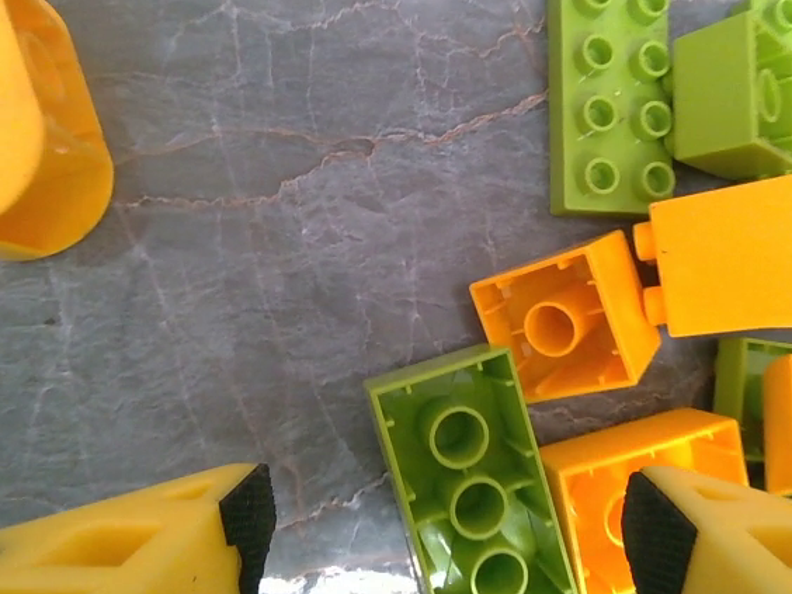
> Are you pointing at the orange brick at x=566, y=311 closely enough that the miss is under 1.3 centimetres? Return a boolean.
False
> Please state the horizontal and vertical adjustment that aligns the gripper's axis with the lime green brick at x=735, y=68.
6.6 centimetres right; 6.2 centimetres up.
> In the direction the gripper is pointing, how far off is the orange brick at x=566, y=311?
~3.9 centimetres.
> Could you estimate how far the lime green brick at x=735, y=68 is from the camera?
~12.8 centimetres.
